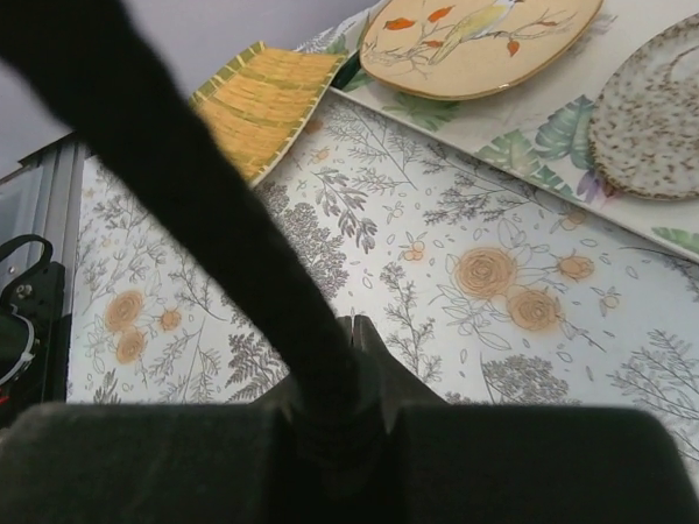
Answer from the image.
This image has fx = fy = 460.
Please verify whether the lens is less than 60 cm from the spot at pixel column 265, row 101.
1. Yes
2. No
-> 1
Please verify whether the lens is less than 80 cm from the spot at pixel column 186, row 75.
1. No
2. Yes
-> 2
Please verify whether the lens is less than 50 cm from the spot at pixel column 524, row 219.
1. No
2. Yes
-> 2
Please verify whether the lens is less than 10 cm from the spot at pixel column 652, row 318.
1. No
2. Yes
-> 1
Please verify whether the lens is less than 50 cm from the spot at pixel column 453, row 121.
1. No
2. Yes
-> 2
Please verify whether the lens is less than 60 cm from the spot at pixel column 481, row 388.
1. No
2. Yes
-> 2
